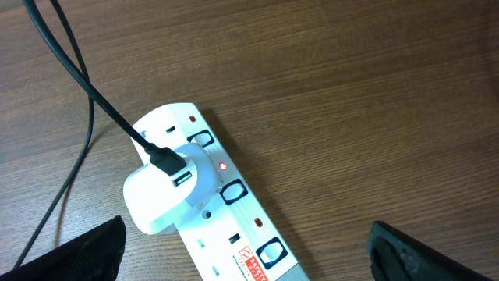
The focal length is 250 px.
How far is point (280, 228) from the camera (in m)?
0.211
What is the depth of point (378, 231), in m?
0.088
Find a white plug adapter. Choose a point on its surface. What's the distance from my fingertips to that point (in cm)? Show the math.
Where the fingertips would meet: at (246, 232), depth: about 9.5 cm
White plug adapter: at (165, 199), depth: about 17.4 cm
Forward = object depth - fingertip depth = 17.4 - 9.5 = 7.9 cm
Right of the fingertips: about -5.6 cm
Down from the fingertips: about 0.6 cm
Total distance = sqrt(forward^2 + right^2 + down^2) = sqrt(7.9^2 + (-5.6)^2 + 0.6^2) = 9.7 cm
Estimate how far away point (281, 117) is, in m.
0.244
